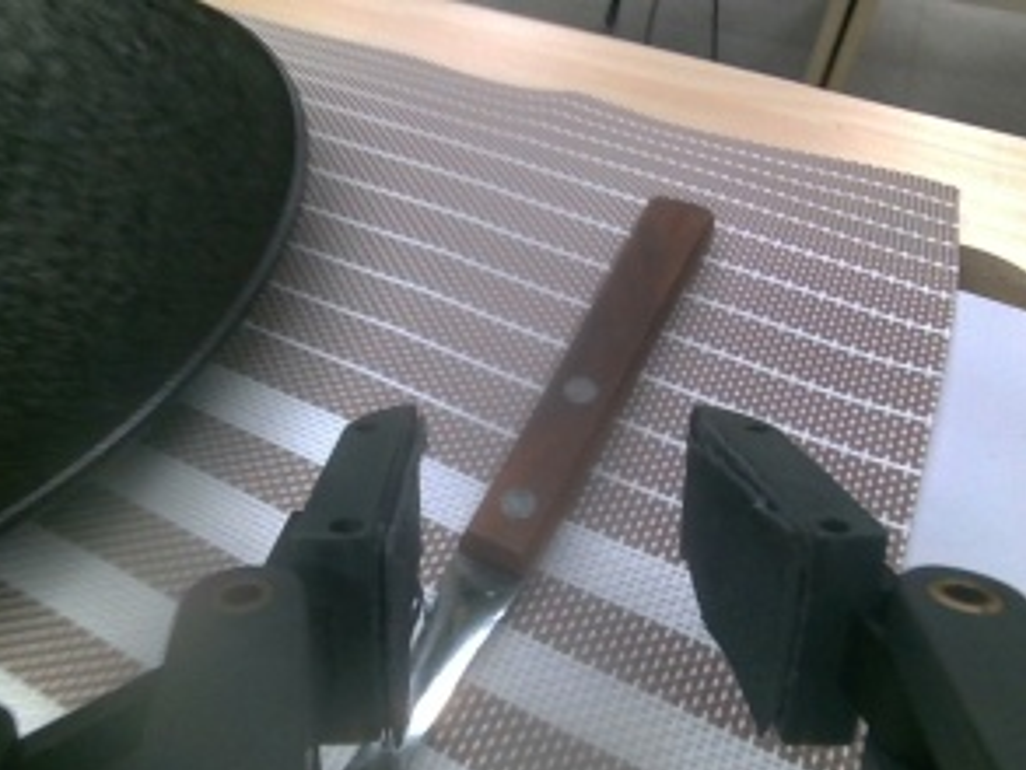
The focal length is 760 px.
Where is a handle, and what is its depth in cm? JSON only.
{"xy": [555, 449], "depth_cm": 13.6}
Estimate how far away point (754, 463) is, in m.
0.086
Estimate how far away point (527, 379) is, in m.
0.156
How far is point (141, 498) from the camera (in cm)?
14.1
